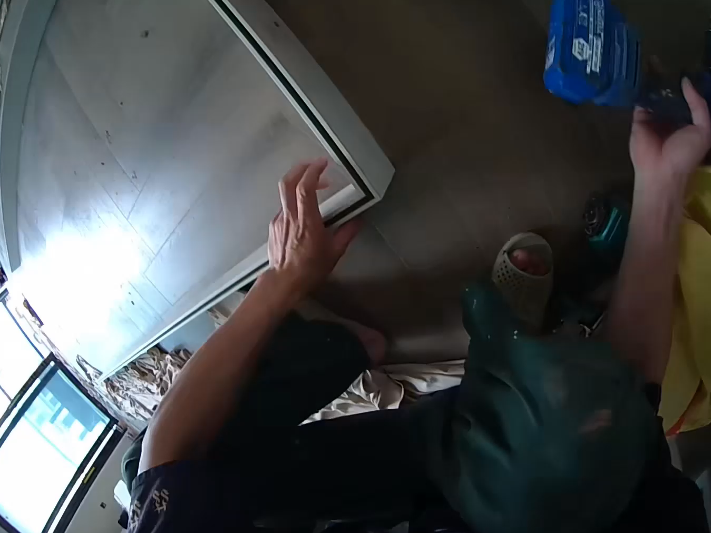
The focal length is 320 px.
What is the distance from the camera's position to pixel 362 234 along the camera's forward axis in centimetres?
49.0

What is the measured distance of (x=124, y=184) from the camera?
555 millimetres

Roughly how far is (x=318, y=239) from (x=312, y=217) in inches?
1.03

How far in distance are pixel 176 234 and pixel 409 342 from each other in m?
0.520

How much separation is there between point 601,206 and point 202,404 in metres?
0.507

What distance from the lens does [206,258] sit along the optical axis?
61.7cm

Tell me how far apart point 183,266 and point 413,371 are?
54.1 centimetres

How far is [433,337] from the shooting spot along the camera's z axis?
58.1 centimetres

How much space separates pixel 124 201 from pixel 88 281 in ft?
2.004

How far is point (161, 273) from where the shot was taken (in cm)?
69.7

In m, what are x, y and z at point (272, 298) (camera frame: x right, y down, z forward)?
(-0.089, 0.035, 0.341)

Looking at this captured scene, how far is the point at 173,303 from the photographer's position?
0.740 metres

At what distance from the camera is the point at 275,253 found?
366 mm

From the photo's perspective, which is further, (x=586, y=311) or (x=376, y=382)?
(x=376, y=382)

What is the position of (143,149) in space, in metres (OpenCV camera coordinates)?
(-0.404, -0.218, 0.489)

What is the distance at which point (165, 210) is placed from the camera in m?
0.568

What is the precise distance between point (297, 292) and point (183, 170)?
0.340 meters

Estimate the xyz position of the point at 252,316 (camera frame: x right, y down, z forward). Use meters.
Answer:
(-0.109, 0.054, 0.330)

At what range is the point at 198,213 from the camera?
551 mm
